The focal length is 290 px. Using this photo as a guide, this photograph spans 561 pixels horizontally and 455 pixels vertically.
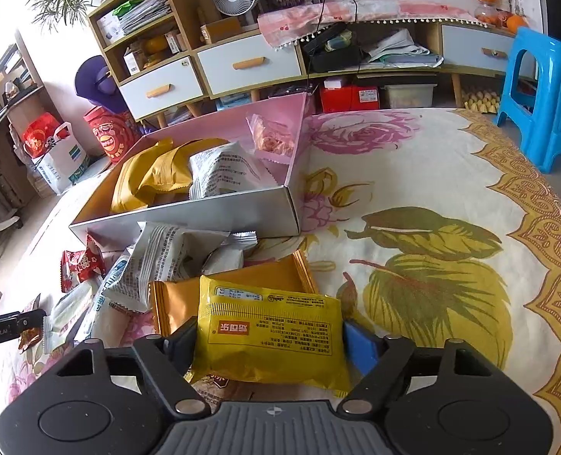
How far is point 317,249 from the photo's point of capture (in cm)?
20.8

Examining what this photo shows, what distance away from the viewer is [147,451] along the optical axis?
0.04 metres

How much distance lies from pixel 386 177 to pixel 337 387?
19.8cm

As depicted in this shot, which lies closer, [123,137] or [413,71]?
[413,71]

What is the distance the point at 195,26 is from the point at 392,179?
112.6 cm

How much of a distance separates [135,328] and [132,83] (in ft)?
3.94

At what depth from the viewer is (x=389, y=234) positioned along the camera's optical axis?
0.20 metres

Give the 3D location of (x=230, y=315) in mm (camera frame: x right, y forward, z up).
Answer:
(-21, 114, -37)

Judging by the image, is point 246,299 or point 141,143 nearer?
point 246,299

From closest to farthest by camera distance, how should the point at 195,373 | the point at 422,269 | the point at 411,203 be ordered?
the point at 195,373
the point at 422,269
the point at 411,203

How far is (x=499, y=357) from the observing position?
11.7 centimetres

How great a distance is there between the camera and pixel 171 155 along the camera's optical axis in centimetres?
27.3

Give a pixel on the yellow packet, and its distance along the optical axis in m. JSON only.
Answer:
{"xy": [270, 338], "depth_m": 0.112}

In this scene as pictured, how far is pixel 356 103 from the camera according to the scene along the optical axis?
40.68 inches

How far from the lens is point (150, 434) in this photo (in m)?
0.04

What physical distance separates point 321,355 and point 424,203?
0.16 metres

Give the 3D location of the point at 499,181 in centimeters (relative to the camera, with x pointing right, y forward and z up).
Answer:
(21.1, 21.4, 5.1)

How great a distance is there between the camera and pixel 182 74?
0.99 meters
